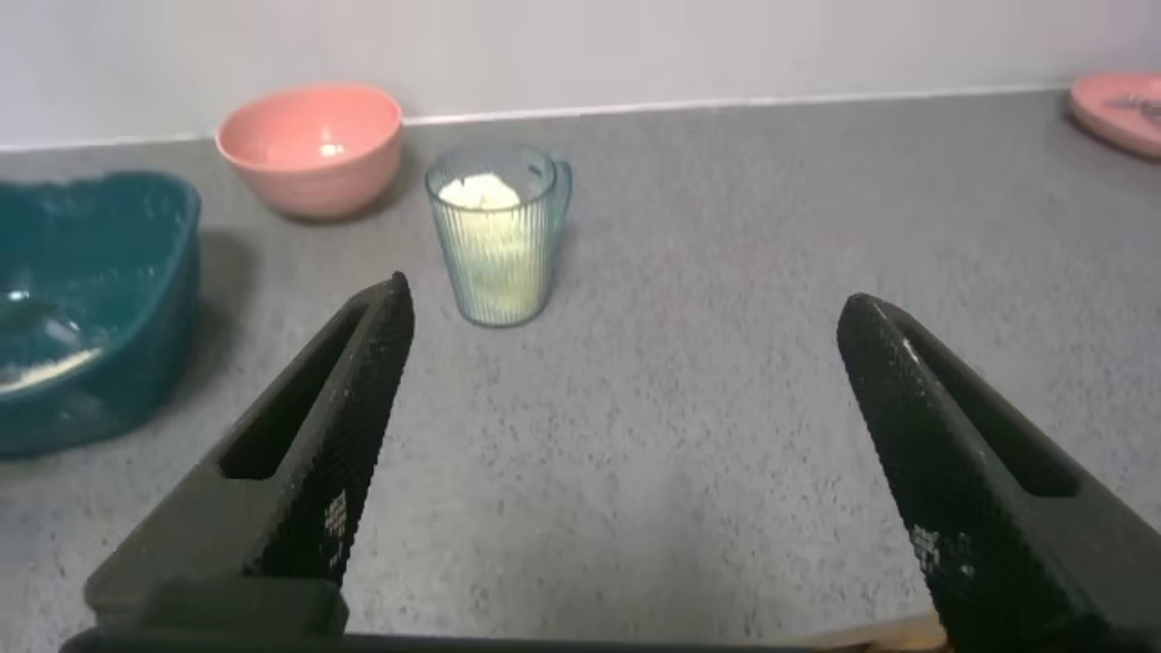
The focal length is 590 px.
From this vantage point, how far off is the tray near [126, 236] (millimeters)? 433 mm.
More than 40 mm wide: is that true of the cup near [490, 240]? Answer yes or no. Yes.
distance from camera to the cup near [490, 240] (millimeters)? 364 mm.
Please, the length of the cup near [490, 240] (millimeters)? 128 mm.
